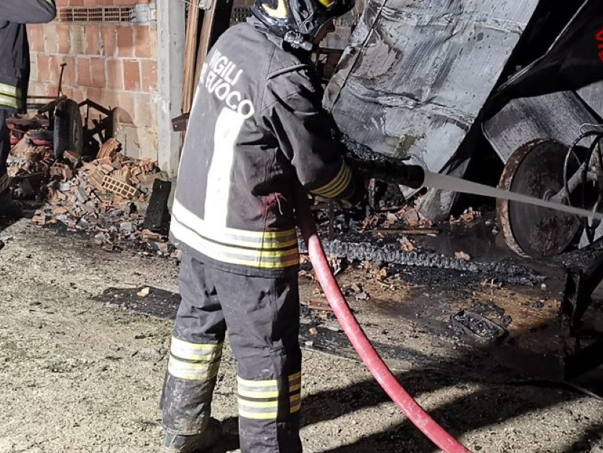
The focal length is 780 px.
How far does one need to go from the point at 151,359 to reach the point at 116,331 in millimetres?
431

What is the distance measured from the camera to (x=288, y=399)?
104 inches

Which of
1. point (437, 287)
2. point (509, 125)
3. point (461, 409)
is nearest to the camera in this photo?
point (461, 409)

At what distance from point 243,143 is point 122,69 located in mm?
5729

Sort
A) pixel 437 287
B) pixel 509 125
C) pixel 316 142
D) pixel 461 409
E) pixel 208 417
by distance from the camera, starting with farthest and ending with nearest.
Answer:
1. pixel 509 125
2. pixel 437 287
3. pixel 461 409
4. pixel 208 417
5. pixel 316 142

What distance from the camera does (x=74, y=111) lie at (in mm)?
7825

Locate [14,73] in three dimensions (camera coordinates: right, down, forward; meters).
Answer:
(-2.00, -1.06, 5.44)

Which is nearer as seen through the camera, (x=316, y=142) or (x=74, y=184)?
(x=316, y=142)

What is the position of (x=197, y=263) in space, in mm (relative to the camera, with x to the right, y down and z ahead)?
(-358, 128, 2693)

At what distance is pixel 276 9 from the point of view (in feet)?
8.16

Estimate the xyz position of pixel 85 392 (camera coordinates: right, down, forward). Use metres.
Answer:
(-0.96, 0.73, 3.45)

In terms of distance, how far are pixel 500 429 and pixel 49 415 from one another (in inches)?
74.3

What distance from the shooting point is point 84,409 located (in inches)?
130

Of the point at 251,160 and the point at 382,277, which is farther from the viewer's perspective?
the point at 382,277

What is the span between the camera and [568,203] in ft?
20.5

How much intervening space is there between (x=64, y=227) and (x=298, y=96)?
4435mm

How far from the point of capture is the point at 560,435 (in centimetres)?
326

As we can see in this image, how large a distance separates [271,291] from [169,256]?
3.38m

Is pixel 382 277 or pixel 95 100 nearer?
pixel 382 277

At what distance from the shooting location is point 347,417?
3326mm

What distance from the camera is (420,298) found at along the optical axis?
17.3 feet

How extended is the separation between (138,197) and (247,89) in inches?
191

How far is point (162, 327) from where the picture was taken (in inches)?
169
